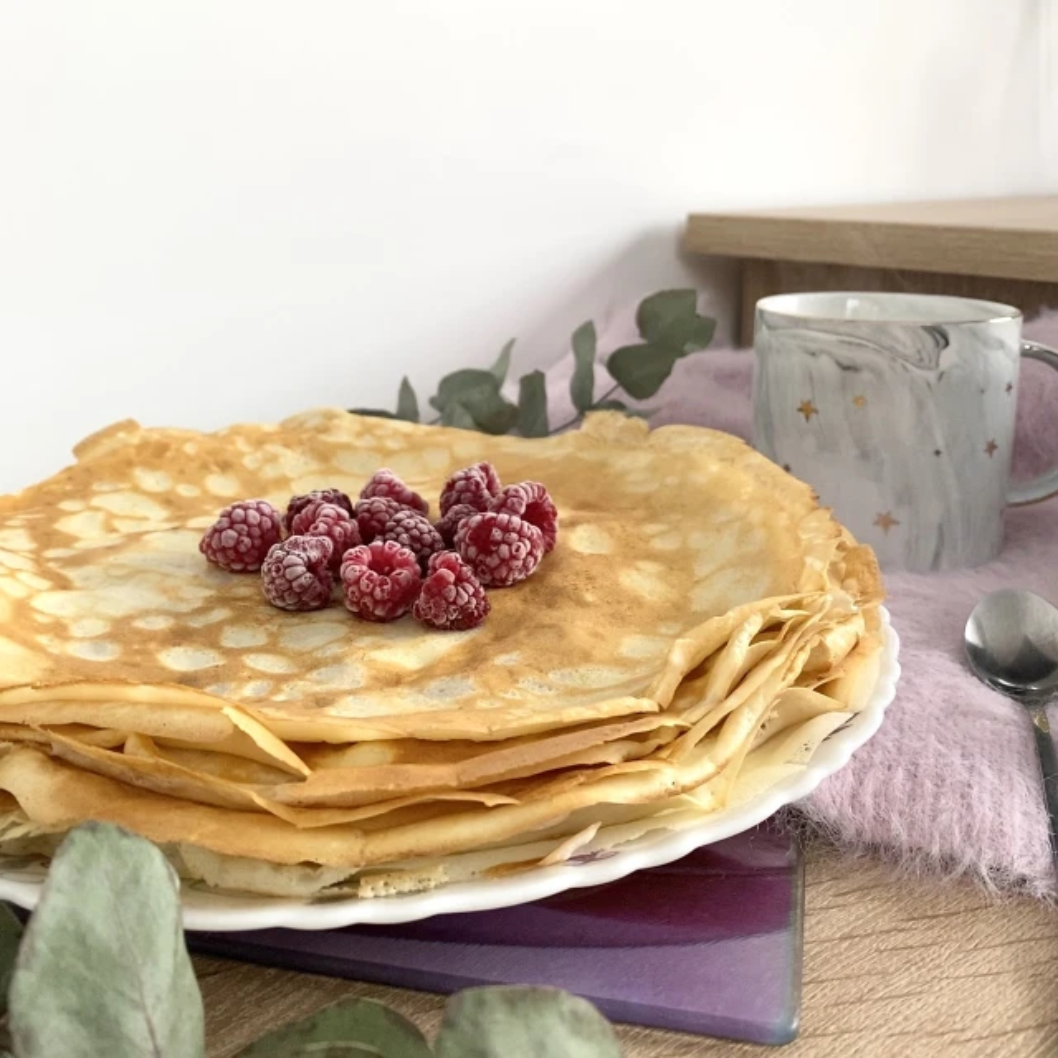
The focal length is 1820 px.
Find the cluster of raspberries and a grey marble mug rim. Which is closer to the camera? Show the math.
Cluster of raspberries: pixel (390, 546), depth ≈ 48.5 cm
Grey marble mug rim: pixel (888, 298), depth ≈ 66.0 cm
Compare the depths: 48.5 < 66.0
Closer to the camera: cluster of raspberries
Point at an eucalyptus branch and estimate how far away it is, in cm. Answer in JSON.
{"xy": [528, 415], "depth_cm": 69.2}
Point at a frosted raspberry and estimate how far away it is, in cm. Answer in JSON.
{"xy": [500, 548], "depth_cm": 49.1}
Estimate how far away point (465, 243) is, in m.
0.81
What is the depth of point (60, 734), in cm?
39.9
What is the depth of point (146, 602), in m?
0.48
